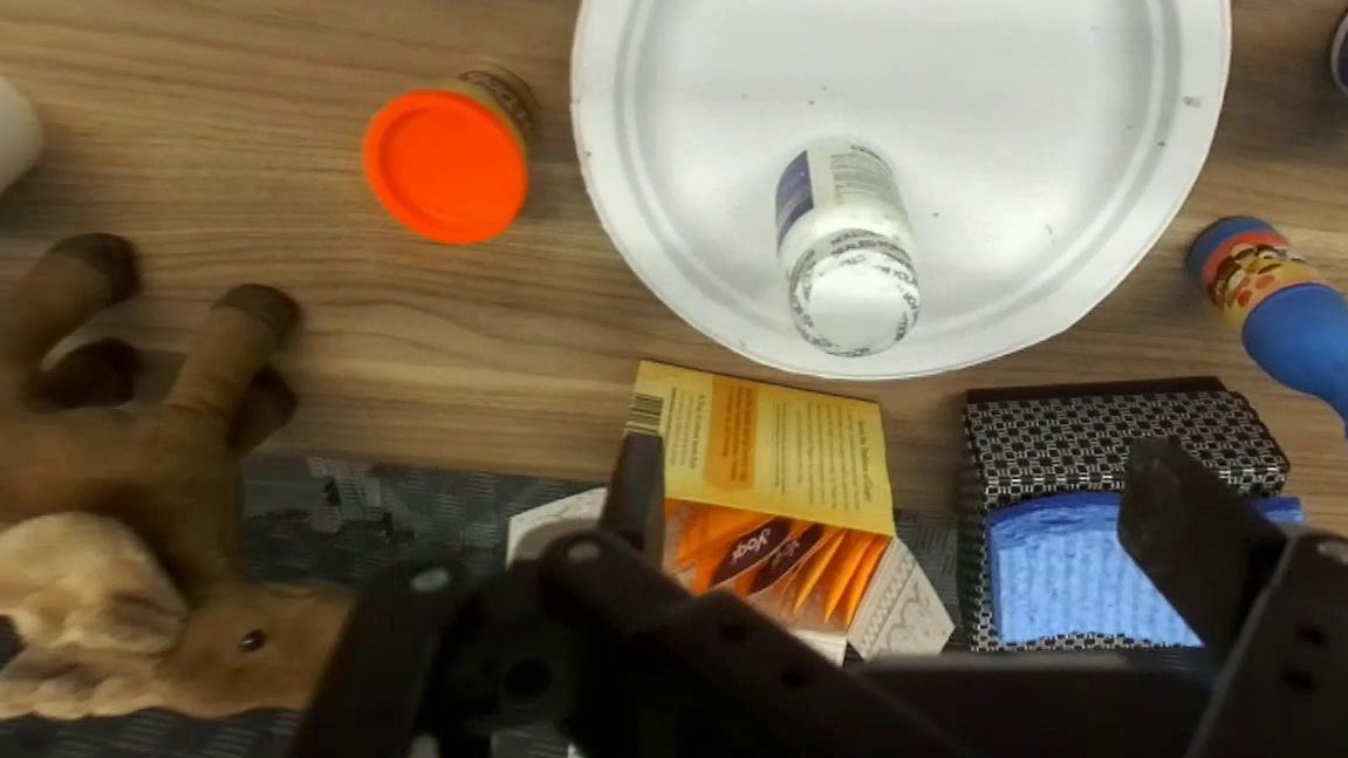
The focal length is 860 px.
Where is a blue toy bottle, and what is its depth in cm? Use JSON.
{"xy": [1305, 325], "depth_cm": 27.7}
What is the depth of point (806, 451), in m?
0.355
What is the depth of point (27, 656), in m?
0.265
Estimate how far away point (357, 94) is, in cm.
32.1
